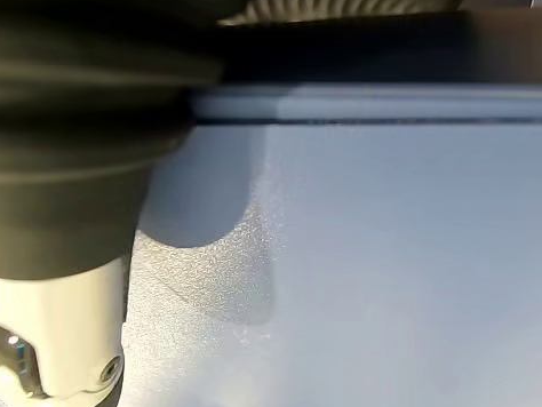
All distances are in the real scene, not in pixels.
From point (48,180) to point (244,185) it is four centimetres.
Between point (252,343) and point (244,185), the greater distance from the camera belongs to point (252,343).
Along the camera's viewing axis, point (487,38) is ten centimetres out.
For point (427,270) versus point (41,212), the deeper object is point (427,270).
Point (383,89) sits eight centimetres from the camera.
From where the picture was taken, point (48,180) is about six centimetres away.
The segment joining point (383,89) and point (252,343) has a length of eight centimetres.
